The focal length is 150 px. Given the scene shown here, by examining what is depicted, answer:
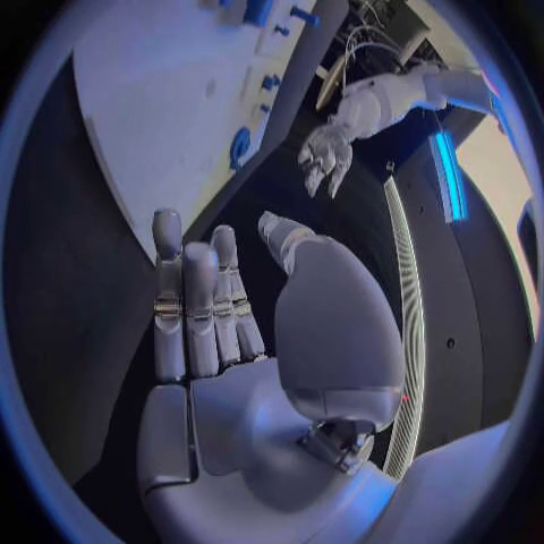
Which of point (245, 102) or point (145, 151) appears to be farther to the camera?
point (245, 102)

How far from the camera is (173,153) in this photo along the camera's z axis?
129 mm

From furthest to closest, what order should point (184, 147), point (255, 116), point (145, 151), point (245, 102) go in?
point (255, 116), point (245, 102), point (184, 147), point (145, 151)

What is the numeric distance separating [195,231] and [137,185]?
0.672 feet

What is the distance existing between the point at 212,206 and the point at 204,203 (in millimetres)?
54

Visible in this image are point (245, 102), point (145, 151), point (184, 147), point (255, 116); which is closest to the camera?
point (145, 151)

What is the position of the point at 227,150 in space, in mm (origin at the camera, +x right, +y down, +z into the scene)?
(-76, -181, 243)

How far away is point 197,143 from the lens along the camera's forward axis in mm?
156

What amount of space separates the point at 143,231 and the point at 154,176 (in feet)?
0.180

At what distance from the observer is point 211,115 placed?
14.6 centimetres

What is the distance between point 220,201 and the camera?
1.181 ft

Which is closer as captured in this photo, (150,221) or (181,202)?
(150,221)

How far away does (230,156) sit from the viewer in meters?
0.270

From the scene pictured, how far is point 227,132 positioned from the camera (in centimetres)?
20.6

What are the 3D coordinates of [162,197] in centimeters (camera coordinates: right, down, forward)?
(-12.7, -7.1, 14.9)

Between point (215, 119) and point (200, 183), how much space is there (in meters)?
0.087

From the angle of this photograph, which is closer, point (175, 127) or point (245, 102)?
point (175, 127)

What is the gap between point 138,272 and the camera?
0.563 ft

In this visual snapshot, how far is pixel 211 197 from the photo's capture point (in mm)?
293

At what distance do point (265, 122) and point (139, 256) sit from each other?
0.386m

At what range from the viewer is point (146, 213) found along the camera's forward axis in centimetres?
13.4

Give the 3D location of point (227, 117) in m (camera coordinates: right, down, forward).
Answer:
(-0.061, -0.186, 0.179)

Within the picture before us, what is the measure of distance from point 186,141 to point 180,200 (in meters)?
0.074
